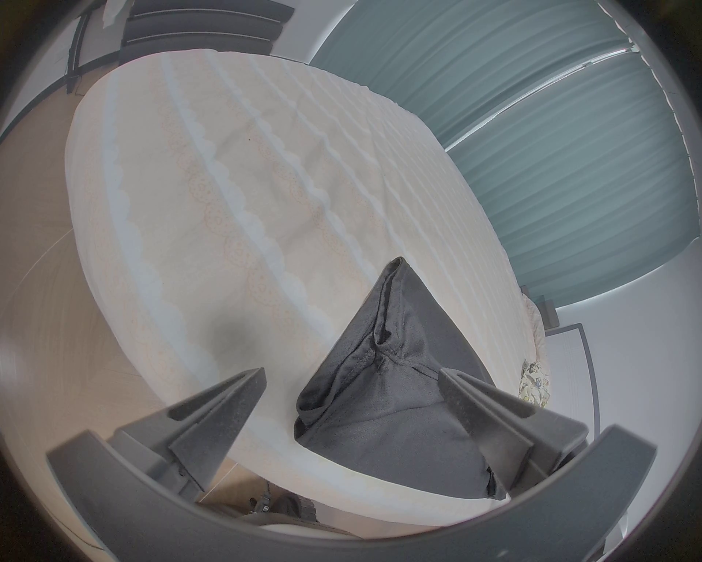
how far away is the surface at <471, 164> from the camera in this shot
[centimetres] Roughly is fine.
Answer: As far as I can tell, the surface at <471, 164> is 116 centimetres from the camera.
Determine the distance from the surface at <376, 226> to the surface at <249, 296>. [centimetres] Roughly is fine.
Answer: The actual distance between the surface at <376, 226> and the surface at <249, 296> is close to 16 centimetres.
Say which is more distant from the camera: the surface at <376, 226> or the surface at <252, 179>.
Answer: Measured from the camera, the farther of the surface at <376, 226> and the surface at <252, 179> is the surface at <376, 226>.
What depth does the camera see the surface at <204, 169> at (centimetres)? Roughly is fine.
Answer: The depth of the surface at <204, 169> is 11 centimetres.
how far behind the surface at <288, 340>, depth-wise, is the surface at <386, 340> (centimetres)? Roughly is fine.
Answer: From the viewpoint, the surface at <386, 340> is farther than the surface at <288, 340> by approximately 4 centimetres.
Need depth of the surface at <249, 296> from the camera. [centimetres] Roughly is fine.
Answer: The z-distance from the camera to the surface at <249, 296> is 11 centimetres.
If I drew a straight line from the surface at <471, 164> to the surface at <288, 340>, how long would it be (centimetres)? Roughly is fine.
Answer: A straight line from the surface at <471, 164> to the surface at <288, 340> would be 170 centimetres long.
How much is the distance from the surface at <386, 340> to the surface at <252, 179> (centimetres)? Roughly is fine.
Answer: The 3D distance between the surface at <386, 340> and the surface at <252, 179> comes to 18 centimetres.
